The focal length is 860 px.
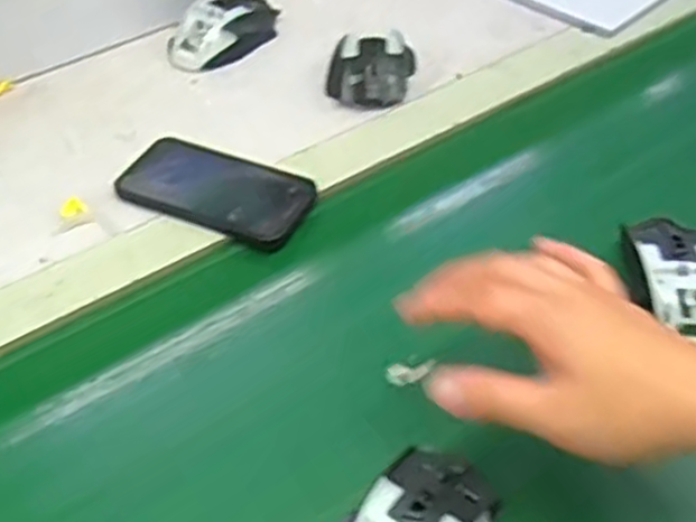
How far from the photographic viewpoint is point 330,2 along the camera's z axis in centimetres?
83.5

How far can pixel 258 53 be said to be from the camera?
0.773m

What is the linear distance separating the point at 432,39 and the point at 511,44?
2.88 inches

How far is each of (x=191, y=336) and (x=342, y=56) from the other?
11.60 inches

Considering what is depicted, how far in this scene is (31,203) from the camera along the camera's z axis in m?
0.655

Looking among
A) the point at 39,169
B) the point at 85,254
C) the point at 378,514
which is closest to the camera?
the point at 378,514

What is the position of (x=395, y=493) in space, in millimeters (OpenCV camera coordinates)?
(25, 125, 462)

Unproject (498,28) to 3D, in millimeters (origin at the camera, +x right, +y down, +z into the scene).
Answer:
(141, -219, 812)

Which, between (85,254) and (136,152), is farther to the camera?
(136,152)

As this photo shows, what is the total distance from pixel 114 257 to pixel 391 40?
0.300 m

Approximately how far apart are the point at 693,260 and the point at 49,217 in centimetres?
45.8

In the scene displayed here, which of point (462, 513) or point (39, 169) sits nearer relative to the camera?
point (462, 513)

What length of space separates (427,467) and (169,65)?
17.73 inches

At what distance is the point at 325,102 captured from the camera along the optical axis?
2.406 feet

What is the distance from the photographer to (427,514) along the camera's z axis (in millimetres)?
458

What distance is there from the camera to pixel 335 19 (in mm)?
820

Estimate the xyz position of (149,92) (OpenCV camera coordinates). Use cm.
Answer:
(-17.2, -14.6, 74.8)

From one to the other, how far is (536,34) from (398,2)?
13.6 centimetres

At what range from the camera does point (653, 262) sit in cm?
57.1

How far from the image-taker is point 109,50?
2.569 ft

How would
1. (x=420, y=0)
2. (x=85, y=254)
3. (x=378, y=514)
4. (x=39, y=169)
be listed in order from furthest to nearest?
(x=420, y=0)
(x=39, y=169)
(x=85, y=254)
(x=378, y=514)

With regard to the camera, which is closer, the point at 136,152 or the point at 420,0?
the point at 136,152

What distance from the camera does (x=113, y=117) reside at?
725 mm
